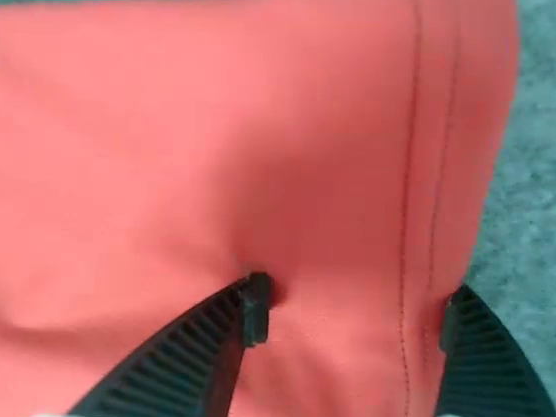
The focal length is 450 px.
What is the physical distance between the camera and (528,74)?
8.8cm

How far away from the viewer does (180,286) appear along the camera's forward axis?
0.393ft

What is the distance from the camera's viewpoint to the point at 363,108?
0.301 feet

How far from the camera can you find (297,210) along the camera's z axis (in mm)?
106

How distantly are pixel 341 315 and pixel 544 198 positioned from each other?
0.06 m

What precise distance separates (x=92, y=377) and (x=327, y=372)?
0.217 feet

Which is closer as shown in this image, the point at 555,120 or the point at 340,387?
the point at 555,120

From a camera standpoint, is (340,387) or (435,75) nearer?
(435,75)

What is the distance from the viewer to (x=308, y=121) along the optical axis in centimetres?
9.5

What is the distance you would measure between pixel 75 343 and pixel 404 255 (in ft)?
0.31

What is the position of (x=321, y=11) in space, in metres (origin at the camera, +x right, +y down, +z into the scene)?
(0.008, -0.037, 0.086)

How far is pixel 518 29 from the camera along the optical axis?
0.08m

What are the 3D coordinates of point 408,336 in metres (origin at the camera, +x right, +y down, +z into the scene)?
(0.034, 0.033, 0.115)

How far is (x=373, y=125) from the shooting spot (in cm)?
9.3

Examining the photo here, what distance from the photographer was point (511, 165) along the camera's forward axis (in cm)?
9.6

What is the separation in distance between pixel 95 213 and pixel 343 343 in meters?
0.07
